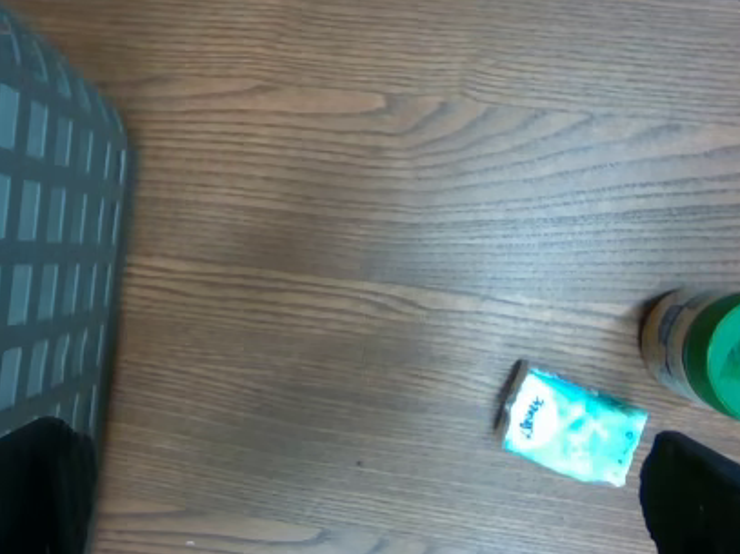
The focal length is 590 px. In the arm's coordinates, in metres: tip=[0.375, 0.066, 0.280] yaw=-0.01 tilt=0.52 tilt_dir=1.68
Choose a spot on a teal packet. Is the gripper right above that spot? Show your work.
Teal packet: pixel (568, 427)
Where the gripper would land: (390, 325)
Gap right in the picture ≈ 0.105 m
Gap up in the picture ≈ -0.056 m
Picture right, in the arm's axes = (cos(yaw), sin(yaw)) = (cos(-0.01), sin(-0.01)) = (1.000, -0.010)
Picture up, in the arm's axes = (-sin(yaw), cos(yaw)) = (0.010, 1.000)
Move = gap right * picture right + gap up * picture up = 0.105 * (1.000, -0.010) + (-0.056) * (0.010, 1.000) = (0.104, -0.057) m
New position = tip + move = (0.375, 0.066) + (0.104, -0.057) = (0.479, 0.009) m
Length of the move = sqrt(0.104^2 + (-0.057)^2) = 0.119 m
Lined up (within 0.02 m)? 0.119 >= 0.02, so no
